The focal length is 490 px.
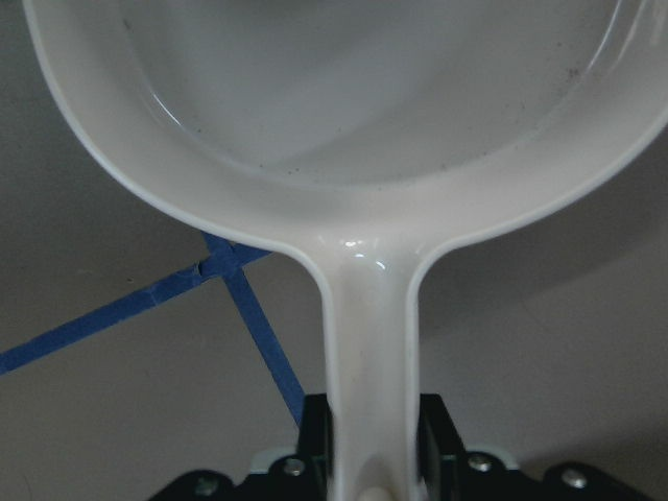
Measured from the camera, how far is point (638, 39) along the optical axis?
0.17 meters

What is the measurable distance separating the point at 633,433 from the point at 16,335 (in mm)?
289

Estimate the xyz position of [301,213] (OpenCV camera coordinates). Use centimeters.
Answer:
(-1.3, -1.4, 17.7)

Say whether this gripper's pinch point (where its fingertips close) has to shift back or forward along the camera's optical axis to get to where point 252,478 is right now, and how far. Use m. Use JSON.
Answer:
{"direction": "back", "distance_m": 0.047}

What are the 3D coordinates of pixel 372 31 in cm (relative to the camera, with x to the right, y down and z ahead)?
(1.4, -8.5, 18.8)

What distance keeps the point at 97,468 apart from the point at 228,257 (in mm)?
131

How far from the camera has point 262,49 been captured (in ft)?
0.63

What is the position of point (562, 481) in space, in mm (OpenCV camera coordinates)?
(49, 50, 104)

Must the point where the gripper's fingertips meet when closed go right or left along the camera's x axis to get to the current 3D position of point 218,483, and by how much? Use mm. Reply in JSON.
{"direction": "left", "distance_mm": 38}

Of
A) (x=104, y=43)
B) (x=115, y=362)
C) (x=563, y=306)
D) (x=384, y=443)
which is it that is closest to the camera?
(x=384, y=443)

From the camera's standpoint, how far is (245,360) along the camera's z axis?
0.22 meters

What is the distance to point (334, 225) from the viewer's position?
0.17 metres

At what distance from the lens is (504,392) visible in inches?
8.46

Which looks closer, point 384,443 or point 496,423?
point 384,443

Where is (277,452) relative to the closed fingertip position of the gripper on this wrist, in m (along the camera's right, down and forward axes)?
(-0.039, 0.034, 0.060)

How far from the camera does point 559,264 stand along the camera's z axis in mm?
202

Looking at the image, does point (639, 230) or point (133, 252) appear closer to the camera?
point (639, 230)

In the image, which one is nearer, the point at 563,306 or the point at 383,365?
the point at 383,365

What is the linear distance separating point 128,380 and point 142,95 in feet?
0.43

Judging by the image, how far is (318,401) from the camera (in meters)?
0.15

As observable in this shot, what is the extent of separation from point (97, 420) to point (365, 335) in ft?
0.54

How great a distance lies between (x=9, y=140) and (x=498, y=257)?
221mm

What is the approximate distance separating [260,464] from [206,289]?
0.09m

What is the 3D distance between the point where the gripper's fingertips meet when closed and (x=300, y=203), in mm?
83

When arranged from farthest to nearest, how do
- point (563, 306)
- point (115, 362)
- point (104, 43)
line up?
point (115, 362), point (563, 306), point (104, 43)

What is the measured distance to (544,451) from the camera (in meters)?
0.22

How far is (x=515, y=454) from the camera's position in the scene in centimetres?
21.9
